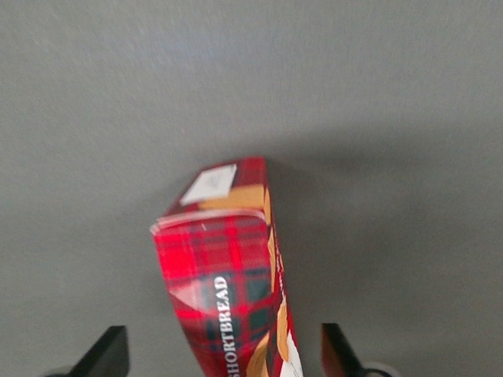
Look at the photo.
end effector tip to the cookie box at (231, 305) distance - 52 millimeters
